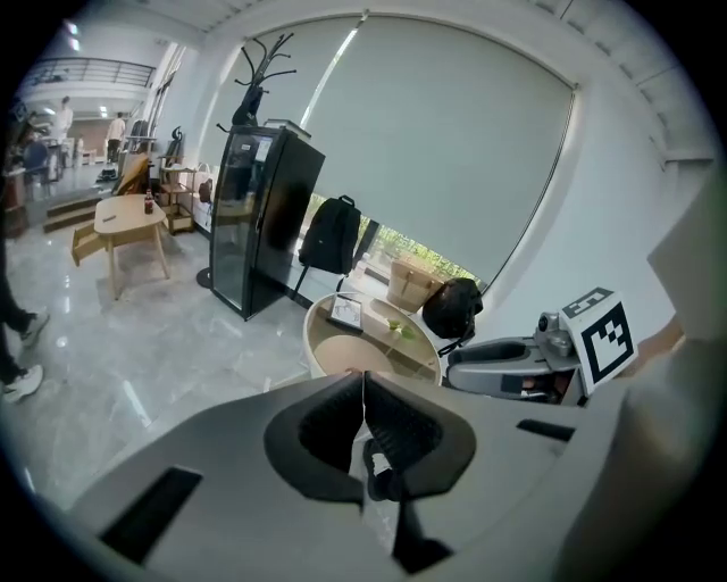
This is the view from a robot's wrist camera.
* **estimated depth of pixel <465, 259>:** 110.2 cm
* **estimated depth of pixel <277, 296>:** 129.9 cm
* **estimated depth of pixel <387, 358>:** 65.8 cm
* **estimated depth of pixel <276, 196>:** 76.4 cm
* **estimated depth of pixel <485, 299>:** 109.3 cm
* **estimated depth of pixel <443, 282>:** 109.0 cm
